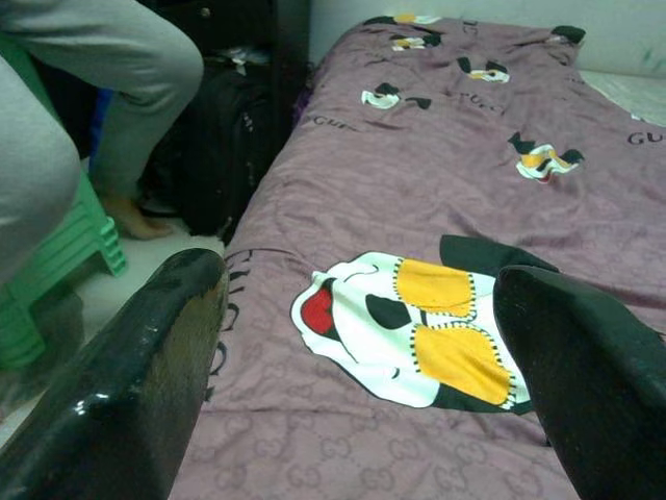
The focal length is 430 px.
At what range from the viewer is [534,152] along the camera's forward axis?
2.043 feet

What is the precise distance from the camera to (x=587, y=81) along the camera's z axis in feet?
3.727

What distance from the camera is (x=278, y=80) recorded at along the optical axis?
3.397 feet

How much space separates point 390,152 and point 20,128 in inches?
17.66

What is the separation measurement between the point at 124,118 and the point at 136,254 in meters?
0.333

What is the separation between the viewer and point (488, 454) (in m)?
0.219

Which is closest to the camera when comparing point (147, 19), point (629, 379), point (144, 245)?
point (629, 379)

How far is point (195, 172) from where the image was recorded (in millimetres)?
980

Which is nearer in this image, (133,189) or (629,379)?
(629,379)

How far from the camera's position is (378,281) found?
0.359m

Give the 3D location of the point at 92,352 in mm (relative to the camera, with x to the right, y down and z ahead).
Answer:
(-35, 15, 61)

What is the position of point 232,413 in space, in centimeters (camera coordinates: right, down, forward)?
(-5.8, 9.5, 24.2)

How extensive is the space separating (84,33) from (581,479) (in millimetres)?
850

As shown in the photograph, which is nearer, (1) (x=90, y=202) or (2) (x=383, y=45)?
(1) (x=90, y=202)

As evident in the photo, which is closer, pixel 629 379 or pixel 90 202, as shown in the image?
pixel 629 379

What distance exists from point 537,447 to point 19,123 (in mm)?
585

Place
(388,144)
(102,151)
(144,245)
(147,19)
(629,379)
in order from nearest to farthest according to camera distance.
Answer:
1. (629,379)
2. (388,144)
3. (147,19)
4. (102,151)
5. (144,245)

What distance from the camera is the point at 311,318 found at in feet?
1.055

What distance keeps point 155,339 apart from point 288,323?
0.844 ft

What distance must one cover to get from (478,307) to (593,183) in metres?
0.330

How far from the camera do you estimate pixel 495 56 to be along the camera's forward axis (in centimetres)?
105.5

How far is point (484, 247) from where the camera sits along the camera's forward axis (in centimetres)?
40.3

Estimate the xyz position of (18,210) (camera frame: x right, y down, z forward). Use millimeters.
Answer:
(-361, -40, 487)
